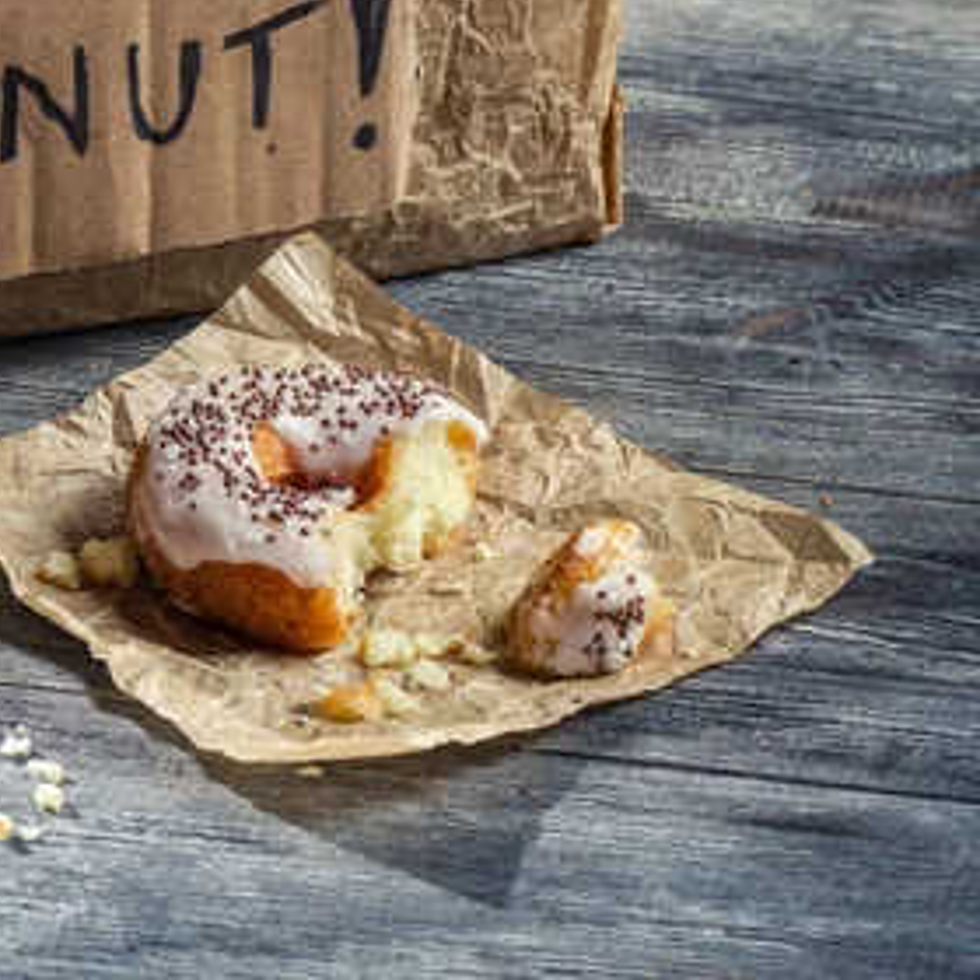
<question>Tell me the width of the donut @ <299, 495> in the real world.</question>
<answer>8.1 cm.</answer>
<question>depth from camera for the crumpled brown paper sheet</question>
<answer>113.0 cm.</answer>
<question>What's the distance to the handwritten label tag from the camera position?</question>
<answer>114.9 cm.</answer>
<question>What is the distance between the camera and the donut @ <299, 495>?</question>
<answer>109.8 cm.</answer>
